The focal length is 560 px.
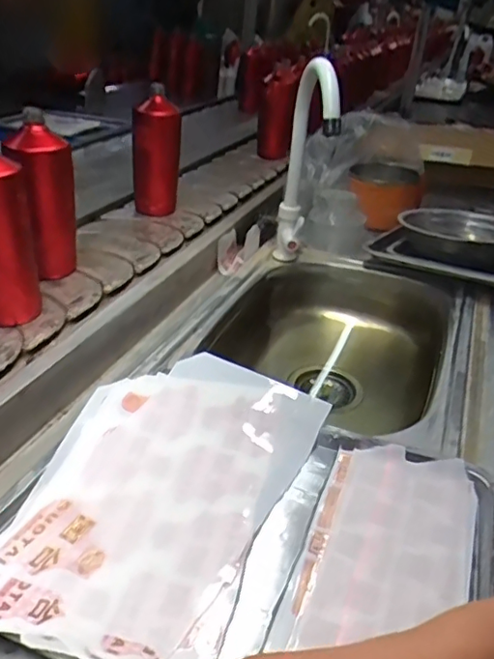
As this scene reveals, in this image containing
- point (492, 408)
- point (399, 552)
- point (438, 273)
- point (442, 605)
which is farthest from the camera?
point (438, 273)

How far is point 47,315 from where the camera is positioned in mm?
694

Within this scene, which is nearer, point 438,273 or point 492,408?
point 492,408

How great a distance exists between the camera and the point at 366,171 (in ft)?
3.799

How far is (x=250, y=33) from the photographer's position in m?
2.438

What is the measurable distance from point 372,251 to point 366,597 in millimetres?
623

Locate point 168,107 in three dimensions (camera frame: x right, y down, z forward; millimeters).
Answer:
(-133, -377, 951)

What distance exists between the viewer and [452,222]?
1.049 meters

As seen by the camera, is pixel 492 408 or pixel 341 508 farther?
pixel 492 408

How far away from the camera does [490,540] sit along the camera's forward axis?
44.2 cm

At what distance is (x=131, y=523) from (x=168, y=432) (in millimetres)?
110

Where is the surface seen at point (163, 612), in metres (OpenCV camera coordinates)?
(-0.059, 0.199, 0.391)

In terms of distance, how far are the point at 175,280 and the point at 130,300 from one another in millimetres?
82

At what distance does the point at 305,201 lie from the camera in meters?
1.131

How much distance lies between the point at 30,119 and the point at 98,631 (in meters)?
0.609

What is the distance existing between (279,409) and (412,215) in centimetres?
57.1

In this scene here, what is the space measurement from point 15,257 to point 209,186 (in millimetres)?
595

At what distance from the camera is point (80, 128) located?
1698 mm

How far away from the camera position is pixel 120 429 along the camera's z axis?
0.548 m

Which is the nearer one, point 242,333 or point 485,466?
point 485,466

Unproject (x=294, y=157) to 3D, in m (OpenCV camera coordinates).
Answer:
(0.072, -0.262, 0.848)

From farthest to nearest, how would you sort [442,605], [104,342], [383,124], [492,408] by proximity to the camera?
[383,124]
[104,342]
[492,408]
[442,605]

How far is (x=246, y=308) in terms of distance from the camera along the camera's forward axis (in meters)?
1.026
